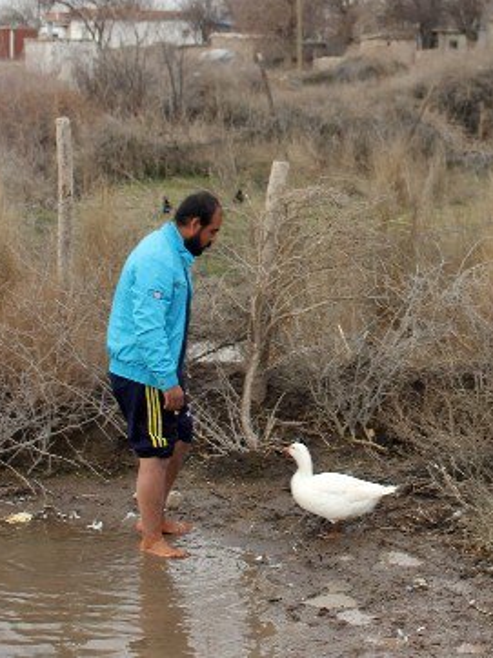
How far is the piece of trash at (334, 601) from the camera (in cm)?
639.1
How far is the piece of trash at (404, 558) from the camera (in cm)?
695.5
